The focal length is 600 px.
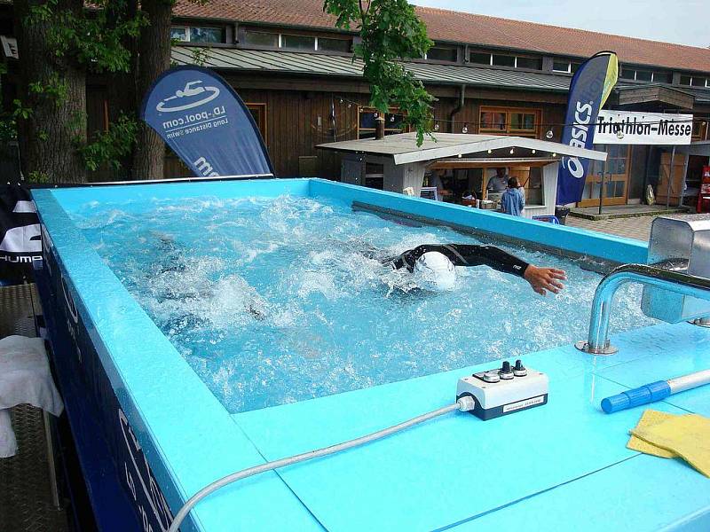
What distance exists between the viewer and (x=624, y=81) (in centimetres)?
1691

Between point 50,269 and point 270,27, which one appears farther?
point 270,27

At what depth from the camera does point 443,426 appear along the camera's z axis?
4.47ft

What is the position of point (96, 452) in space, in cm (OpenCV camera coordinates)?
(-96, 69, 222)

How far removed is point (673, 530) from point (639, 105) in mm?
15845

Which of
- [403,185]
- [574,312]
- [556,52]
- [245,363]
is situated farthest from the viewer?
[556,52]

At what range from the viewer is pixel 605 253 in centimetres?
392

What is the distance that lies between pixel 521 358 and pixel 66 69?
6.74m

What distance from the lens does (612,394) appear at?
5.05ft

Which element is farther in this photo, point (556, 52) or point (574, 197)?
point (556, 52)

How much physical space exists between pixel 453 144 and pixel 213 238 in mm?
5486

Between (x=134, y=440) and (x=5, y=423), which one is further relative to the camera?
(x=5, y=423)

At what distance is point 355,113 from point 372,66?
11.8 ft

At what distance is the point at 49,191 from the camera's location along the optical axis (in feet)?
19.3

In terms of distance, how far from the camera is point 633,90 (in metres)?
13.8

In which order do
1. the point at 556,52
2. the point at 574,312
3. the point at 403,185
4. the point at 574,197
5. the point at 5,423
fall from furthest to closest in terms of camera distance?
the point at 556,52 > the point at 574,197 > the point at 403,185 > the point at 574,312 > the point at 5,423

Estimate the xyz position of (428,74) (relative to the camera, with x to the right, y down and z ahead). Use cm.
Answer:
(156, -411, 1278)

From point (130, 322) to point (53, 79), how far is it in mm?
5824

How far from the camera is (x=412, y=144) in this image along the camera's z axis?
10.1 meters

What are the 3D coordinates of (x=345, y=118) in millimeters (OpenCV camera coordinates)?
(-187, -2959, 11977)

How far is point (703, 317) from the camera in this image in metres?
1.88

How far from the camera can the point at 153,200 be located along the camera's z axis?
6980 millimetres

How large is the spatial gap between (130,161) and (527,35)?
44.5ft
